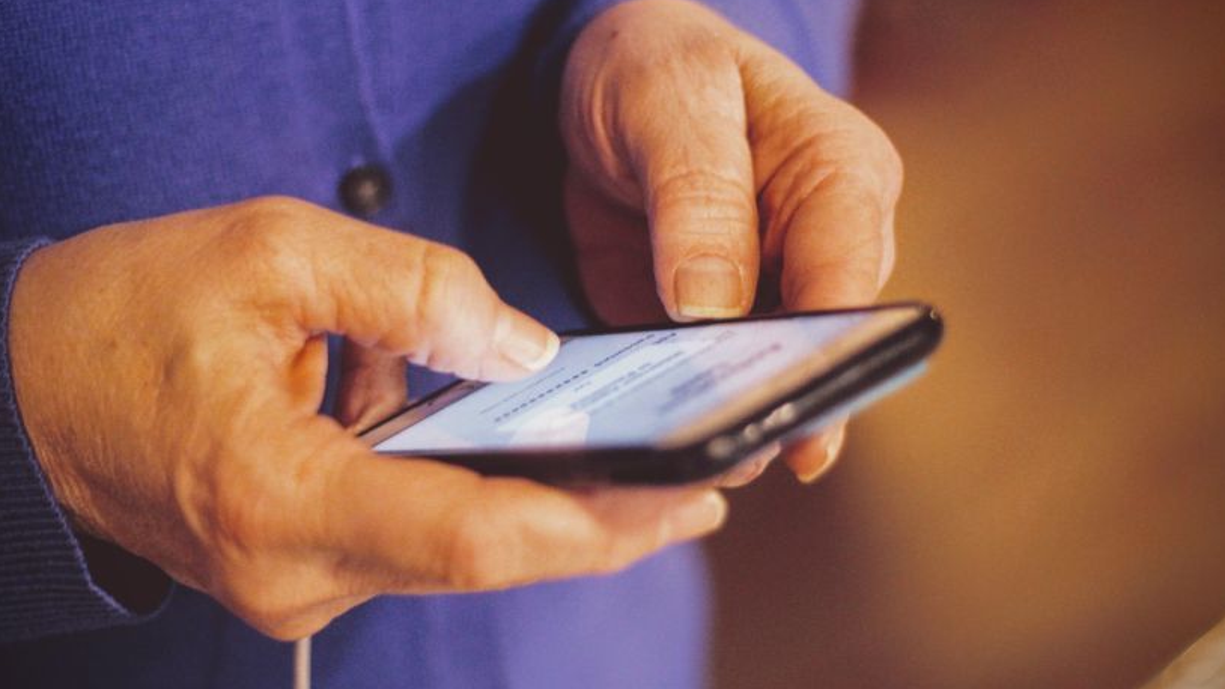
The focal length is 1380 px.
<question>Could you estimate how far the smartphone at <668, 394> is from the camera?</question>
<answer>299 millimetres</answer>
